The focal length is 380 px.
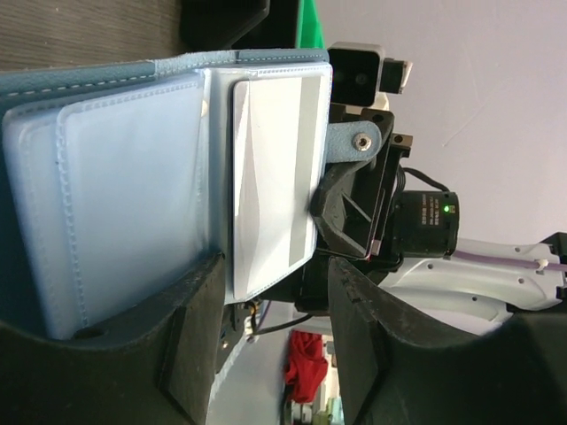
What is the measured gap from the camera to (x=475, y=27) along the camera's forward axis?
67.4cm

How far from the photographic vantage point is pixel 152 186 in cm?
10.9

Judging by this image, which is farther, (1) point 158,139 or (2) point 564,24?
(2) point 564,24

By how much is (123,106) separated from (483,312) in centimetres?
47.6

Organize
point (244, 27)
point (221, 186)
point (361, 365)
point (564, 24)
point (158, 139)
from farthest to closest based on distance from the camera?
point (564, 24) > point (244, 27) > point (221, 186) > point (158, 139) > point (361, 365)

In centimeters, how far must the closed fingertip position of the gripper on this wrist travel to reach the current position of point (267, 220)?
1.7

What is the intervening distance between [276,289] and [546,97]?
23.02 inches

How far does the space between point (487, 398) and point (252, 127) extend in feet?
0.353

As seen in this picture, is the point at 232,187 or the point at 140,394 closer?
the point at 140,394

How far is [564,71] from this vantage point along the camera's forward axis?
66.0 centimetres

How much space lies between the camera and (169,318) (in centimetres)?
8.1

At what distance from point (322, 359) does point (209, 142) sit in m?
0.893

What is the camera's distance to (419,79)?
2.351 ft

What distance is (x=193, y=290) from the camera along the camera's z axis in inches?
3.94

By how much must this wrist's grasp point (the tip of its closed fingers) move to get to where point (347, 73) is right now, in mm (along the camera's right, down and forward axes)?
(51, -121, 133)

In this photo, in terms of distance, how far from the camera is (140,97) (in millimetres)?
98

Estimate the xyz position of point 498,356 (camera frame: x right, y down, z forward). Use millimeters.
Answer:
(21, 14, 37)

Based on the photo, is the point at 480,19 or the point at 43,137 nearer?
the point at 43,137

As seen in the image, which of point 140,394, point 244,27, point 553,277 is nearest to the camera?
point 140,394

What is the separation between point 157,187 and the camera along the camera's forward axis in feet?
0.361

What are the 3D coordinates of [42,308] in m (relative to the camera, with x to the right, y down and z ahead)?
(-0.056, 0.022, 0.087)

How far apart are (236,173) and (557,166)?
77.4cm

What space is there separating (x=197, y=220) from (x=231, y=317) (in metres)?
0.377

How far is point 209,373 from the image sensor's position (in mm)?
111

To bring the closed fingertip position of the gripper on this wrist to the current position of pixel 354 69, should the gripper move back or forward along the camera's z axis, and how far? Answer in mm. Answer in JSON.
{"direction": "forward", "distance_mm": 130}

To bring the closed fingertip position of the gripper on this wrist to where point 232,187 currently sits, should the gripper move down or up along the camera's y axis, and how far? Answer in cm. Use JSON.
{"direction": "up", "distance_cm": 2.8}

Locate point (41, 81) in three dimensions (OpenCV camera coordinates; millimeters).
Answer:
(-53, -29, 83)
